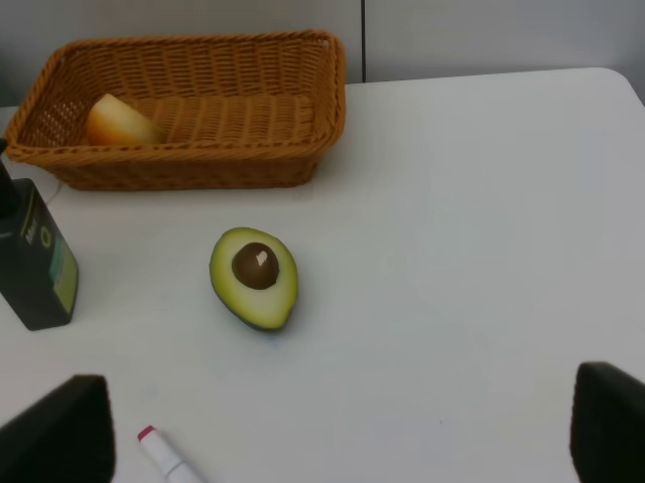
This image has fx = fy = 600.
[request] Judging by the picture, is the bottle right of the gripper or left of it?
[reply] Left.
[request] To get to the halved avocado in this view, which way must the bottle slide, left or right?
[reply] Right.
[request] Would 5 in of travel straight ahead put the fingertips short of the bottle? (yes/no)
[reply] Yes.
